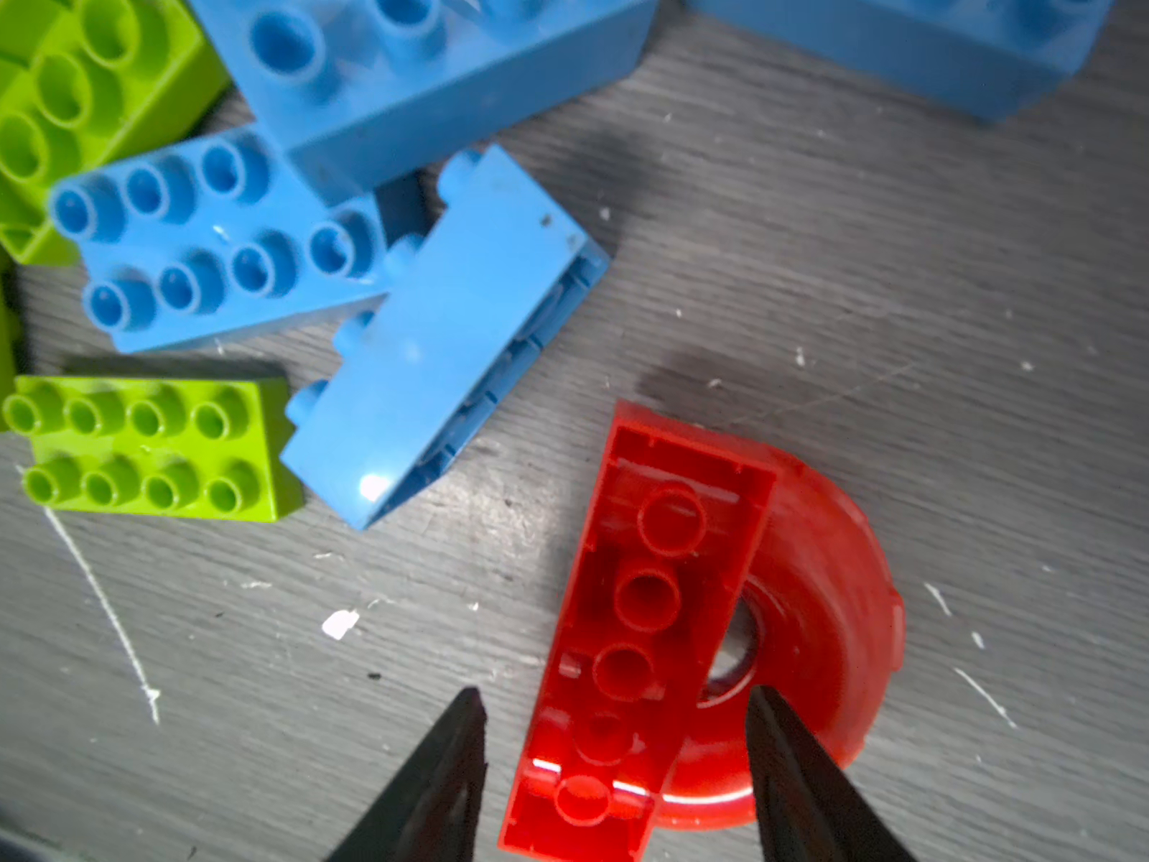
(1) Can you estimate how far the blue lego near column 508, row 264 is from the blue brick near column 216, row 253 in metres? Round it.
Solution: Roughly 0.06 meters.
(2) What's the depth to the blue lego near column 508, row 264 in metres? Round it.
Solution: It's about 0.08 meters away.
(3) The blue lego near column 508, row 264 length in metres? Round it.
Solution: About 0.06 meters.
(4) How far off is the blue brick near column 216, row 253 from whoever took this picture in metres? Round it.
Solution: 0.09 meters from the camera.
